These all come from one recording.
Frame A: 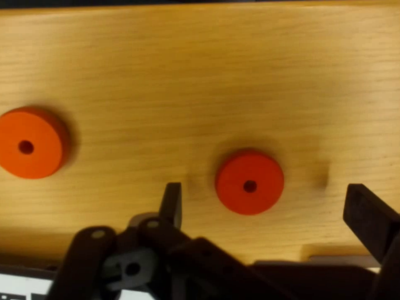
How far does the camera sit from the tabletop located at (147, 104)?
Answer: 0.158 meters
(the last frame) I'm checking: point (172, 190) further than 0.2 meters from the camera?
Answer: No
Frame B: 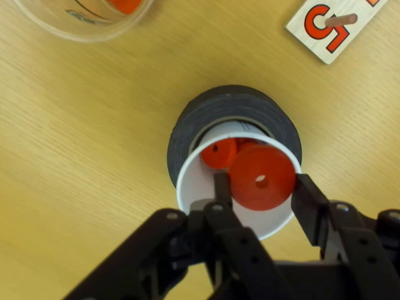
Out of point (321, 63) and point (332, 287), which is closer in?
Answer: Point (332, 287)
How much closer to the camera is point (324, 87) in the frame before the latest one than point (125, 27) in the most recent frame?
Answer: 0.026 meters
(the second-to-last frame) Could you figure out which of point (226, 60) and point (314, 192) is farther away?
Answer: Point (314, 192)
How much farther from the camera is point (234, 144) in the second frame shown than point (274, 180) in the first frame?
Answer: 0.106 meters
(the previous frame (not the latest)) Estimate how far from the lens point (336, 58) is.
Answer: 0.152 meters
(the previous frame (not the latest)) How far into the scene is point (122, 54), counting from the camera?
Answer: 0.150 meters
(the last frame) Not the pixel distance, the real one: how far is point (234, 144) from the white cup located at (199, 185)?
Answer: 0.048 meters
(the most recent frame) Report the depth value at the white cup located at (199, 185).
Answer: 0.257 meters
